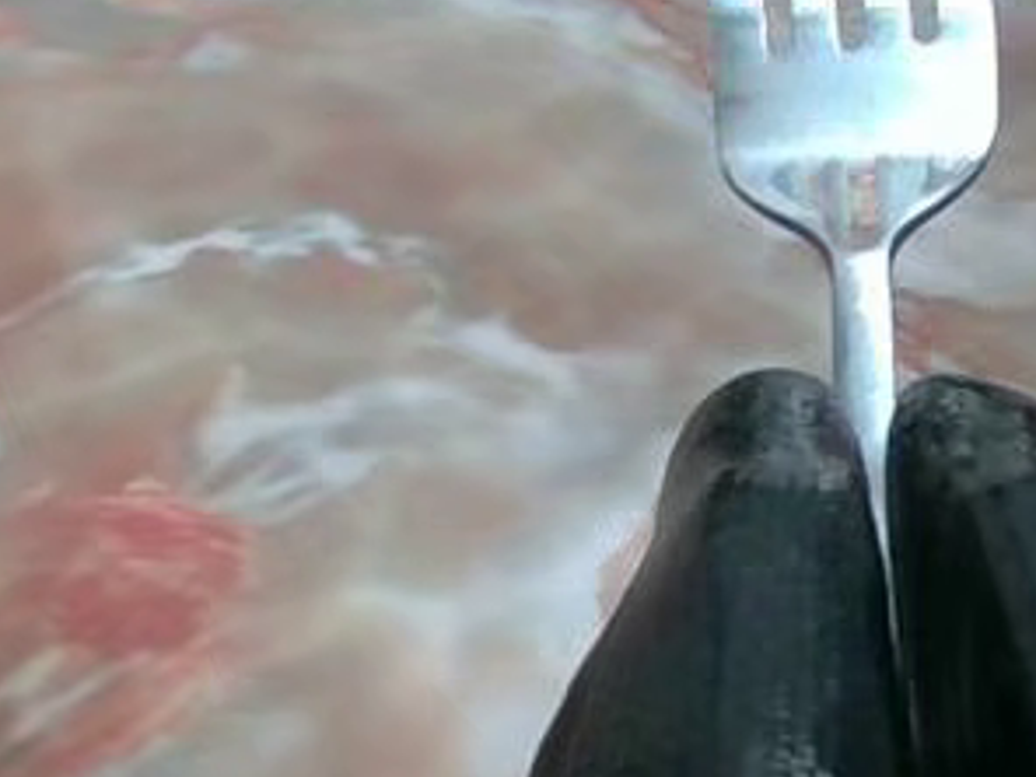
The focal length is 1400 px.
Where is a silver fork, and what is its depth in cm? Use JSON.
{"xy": [855, 134], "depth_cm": 11.9}
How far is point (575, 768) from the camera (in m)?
0.065
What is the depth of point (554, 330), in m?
0.309
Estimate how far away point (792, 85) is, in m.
0.120
